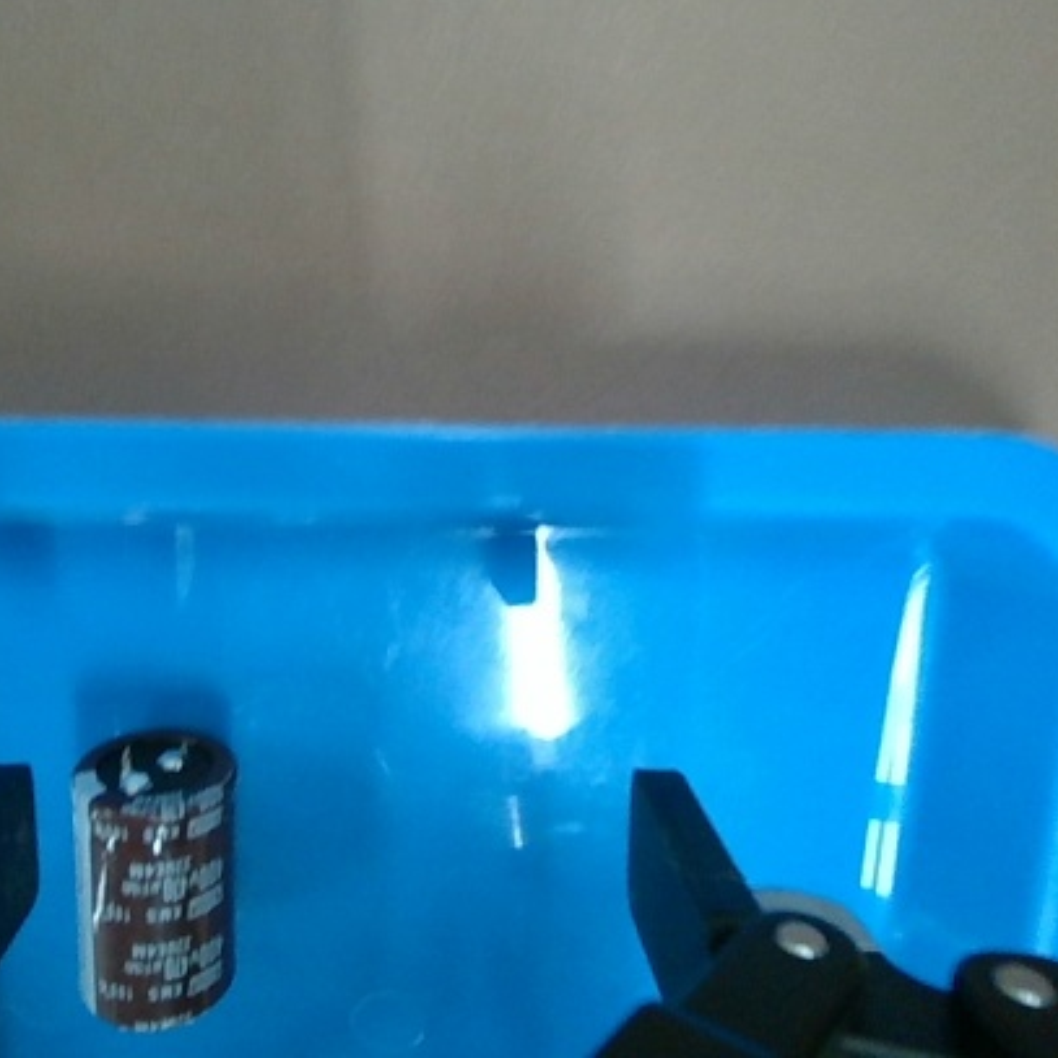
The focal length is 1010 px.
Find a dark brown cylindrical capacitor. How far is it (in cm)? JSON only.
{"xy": [154, 791], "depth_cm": 18.0}
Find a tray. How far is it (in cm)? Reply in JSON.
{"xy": [887, 640], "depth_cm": 20.2}
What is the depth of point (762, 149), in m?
0.18
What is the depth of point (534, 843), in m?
0.21
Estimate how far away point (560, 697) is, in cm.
20.2
